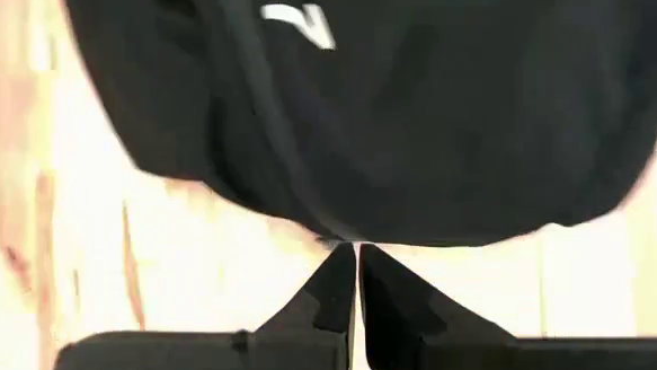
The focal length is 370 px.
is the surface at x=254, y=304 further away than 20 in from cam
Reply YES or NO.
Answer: NO
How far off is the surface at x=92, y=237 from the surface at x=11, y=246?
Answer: I get 2.3 in.
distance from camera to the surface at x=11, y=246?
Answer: 9.8 in, roughly.
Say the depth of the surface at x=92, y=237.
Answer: 9.8 in from the camera.
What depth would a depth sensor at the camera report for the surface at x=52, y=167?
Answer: Depth: 10.0 in.
